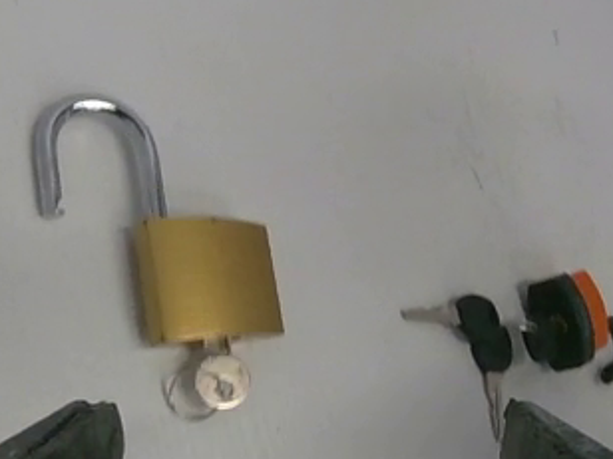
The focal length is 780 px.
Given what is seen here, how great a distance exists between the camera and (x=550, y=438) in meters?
0.12

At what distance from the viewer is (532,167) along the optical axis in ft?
1.41

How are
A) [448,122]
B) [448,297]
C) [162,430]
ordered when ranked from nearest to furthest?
[162,430], [448,297], [448,122]

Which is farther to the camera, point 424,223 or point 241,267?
point 424,223

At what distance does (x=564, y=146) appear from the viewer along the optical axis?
0.46 metres

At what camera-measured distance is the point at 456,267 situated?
0.36 m

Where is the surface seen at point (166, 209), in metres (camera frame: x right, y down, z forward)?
(-0.046, -0.006, 0.258)

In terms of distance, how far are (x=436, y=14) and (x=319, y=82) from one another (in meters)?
0.11

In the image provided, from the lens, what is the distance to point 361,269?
0.32 metres

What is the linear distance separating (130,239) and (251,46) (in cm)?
10.3

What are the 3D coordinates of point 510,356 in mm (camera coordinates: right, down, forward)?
(94, 59, 354)

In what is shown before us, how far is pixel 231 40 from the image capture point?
30.8 centimetres

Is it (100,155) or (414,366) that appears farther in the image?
(414,366)

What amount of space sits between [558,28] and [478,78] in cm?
11.1

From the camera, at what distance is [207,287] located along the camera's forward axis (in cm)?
24.4

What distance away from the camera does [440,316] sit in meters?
0.34

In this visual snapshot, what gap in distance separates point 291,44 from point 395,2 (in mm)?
83

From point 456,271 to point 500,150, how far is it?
8.7 centimetres

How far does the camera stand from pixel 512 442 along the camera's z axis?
136 millimetres

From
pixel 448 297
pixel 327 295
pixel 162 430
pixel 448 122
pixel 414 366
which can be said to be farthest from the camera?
pixel 448 122

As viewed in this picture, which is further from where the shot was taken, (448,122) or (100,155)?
(448,122)

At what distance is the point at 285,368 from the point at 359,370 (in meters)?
0.04

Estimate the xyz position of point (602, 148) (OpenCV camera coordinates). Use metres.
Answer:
(0.183, -0.050, 0.490)
